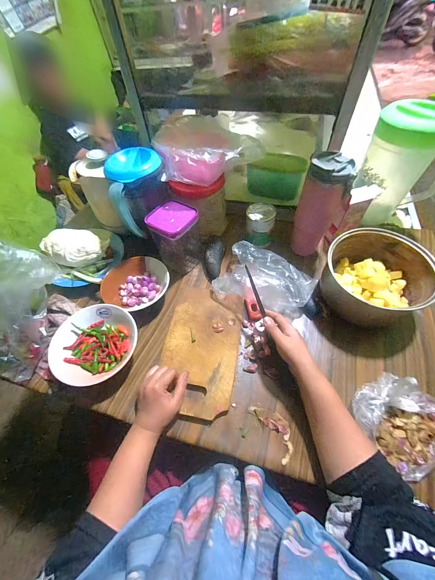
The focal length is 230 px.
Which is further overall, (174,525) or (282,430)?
(282,430)

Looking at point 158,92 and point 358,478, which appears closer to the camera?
point 358,478

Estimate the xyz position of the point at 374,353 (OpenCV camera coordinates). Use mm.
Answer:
(322, 130, 482)

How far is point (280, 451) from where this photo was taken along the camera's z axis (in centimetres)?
40.7

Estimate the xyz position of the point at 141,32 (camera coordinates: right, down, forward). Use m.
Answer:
(-0.148, -0.502, 0.458)

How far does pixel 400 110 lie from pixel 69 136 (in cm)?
177.0

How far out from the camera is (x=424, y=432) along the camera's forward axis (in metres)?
0.389

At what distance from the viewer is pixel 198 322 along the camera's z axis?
0.526 m

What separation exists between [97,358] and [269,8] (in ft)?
2.266

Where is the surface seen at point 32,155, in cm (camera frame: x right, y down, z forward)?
(-117.8, -85.4, 149.3)

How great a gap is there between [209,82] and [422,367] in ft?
2.418

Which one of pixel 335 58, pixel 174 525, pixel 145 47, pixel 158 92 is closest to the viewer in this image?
pixel 174 525

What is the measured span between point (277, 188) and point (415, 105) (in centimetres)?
32.7

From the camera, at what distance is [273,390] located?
45.7cm

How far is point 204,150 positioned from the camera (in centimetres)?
48.1

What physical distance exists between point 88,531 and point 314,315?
51.8 centimetres

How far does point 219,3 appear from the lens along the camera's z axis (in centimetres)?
41.1

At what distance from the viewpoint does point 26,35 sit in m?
1.408

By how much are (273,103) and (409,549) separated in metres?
0.724

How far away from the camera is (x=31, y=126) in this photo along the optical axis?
143.9cm

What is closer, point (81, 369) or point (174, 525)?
point (174, 525)

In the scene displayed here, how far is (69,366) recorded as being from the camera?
1.494 feet

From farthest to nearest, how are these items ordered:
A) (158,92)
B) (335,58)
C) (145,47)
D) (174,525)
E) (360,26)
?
(158,92)
(145,47)
(335,58)
(360,26)
(174,525)
